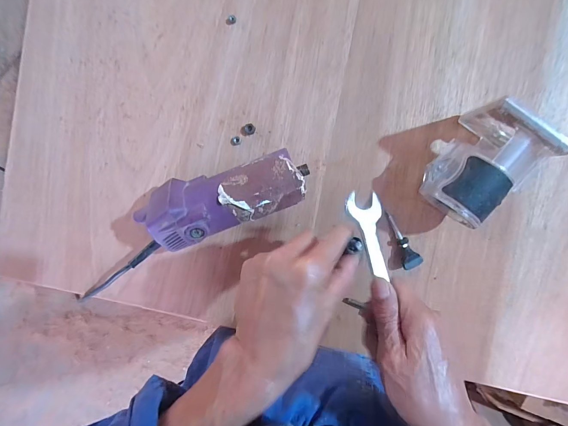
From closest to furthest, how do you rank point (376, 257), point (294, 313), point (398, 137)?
1. point (294, 313)
2. point (376, 257)
3. point (398, 137)

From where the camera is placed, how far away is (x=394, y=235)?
0.36 m

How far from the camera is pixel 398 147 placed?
1.178ft

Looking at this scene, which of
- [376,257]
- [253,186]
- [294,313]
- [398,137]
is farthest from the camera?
[398,137]

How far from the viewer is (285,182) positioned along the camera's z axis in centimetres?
30.8

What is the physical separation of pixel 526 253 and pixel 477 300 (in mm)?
82

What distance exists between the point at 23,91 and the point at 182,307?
0.35 metres

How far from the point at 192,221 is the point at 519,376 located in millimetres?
434

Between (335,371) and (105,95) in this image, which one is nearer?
(335,371)

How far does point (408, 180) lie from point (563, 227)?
0.19 m

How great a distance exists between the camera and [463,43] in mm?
344

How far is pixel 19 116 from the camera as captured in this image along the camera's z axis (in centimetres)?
39.1

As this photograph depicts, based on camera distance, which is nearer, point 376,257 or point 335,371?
point 376,257

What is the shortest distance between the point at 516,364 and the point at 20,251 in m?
0.65

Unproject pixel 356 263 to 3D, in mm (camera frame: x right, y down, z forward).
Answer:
(65, 45, 265)

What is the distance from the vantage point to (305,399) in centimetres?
29.0

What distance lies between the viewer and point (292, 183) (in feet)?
1.01

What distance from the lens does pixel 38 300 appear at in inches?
51.86

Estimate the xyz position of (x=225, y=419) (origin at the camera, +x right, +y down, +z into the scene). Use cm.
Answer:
(-4.1, 14.4, 21.0)

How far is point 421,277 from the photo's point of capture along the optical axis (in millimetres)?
368

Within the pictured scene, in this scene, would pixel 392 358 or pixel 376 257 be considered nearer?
pixel 392 358

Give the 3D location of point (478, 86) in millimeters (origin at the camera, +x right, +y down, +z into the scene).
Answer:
(229, -149, 346)

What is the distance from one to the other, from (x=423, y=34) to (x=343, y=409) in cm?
41.6
